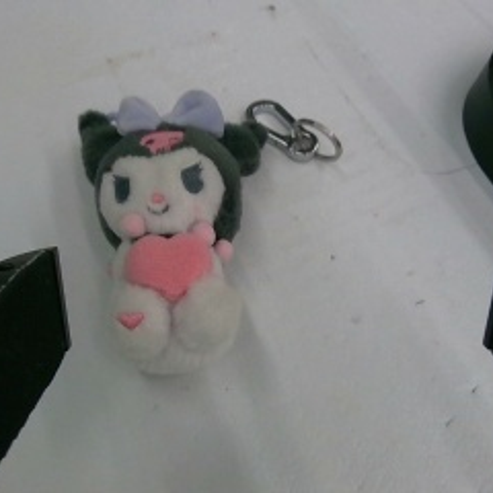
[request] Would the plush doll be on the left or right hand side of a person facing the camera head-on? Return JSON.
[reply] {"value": "right"}
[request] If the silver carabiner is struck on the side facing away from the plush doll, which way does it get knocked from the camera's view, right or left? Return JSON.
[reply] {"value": "left"}
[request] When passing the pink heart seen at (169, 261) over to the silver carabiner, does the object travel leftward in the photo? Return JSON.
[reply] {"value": "no"}
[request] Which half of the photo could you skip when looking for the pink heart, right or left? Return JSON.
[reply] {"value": "right"}
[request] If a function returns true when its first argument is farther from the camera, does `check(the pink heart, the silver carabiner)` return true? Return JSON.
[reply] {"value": "no"}
